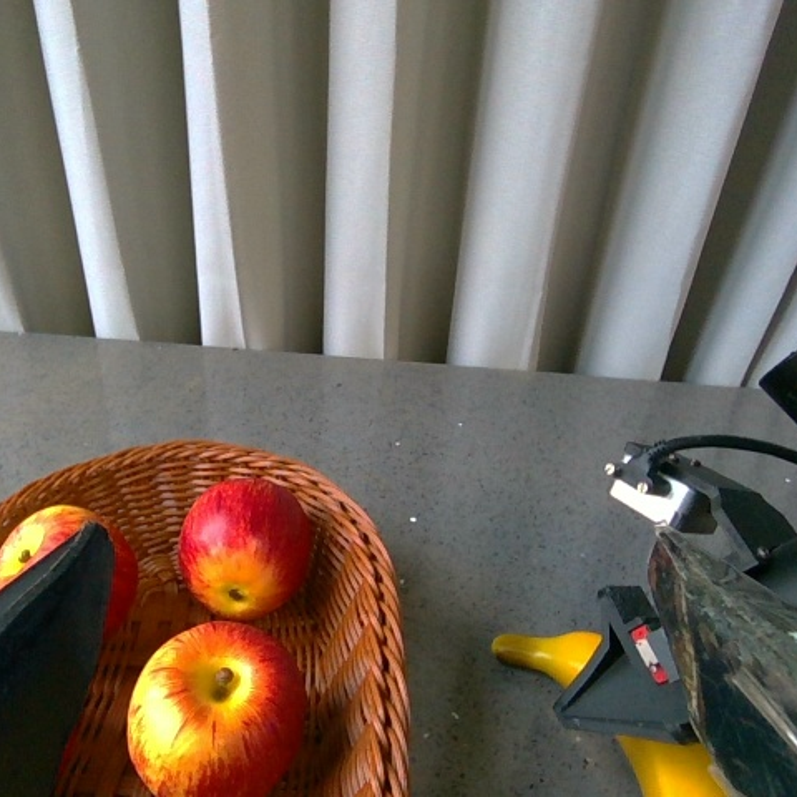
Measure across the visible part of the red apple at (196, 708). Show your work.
Real size ~ 6.9 cm
Edge pixels: (130, 708), (304, 708)
Size in pixels = 304 - 130 = 174 px
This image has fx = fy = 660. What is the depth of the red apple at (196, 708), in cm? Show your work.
Depth = focal length * real size / size in pixels = 660 * 6.9 / 174 = 26.2 cm
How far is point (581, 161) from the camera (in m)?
0.56
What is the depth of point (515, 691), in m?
0.35
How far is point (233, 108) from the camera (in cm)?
54.3
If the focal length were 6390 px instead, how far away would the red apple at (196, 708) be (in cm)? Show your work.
Depth = focal length * real size / size in pixels = 6390 * 6.9 / 174 = 253.4 cm
